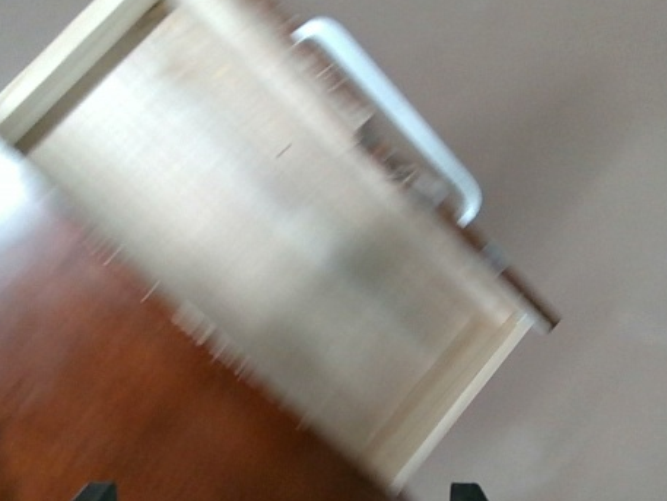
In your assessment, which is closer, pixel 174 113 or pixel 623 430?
pixel 174 113

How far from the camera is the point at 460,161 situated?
54.0 cm

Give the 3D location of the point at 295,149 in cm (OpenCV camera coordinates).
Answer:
(-2.5, -6.6, 37.5)

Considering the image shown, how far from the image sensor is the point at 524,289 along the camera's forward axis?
1.201 feet

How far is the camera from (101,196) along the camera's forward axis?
13.47 inches

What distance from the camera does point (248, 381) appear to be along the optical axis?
0.29 meters

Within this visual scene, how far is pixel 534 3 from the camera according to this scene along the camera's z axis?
0.55 metres

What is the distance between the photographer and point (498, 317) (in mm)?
402

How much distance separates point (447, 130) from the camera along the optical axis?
1.750 ft

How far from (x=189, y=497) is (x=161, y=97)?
0.758 ft

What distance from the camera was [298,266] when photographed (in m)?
0.38

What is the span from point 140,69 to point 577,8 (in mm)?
430

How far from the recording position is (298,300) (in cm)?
38.5

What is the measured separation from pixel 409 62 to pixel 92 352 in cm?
37.8

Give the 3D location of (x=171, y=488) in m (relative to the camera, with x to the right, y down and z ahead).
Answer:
(-0.083, 0.122, 0.280)

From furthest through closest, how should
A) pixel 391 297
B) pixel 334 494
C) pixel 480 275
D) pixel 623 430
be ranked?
pixel 623 430 > pixel 391 297 > pixel 480 275 > pixel 334 494

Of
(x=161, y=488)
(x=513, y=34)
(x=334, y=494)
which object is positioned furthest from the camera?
(x=513, y=34)

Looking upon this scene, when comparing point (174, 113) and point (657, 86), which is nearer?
point (174, 113)

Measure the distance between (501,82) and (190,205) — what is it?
33.6 centimetres

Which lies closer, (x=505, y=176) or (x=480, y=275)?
(x=480, y=275)

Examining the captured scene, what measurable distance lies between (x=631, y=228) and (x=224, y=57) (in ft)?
1.54

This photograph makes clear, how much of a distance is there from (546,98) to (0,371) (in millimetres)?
515

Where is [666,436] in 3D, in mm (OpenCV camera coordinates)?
(389, 217, 655)
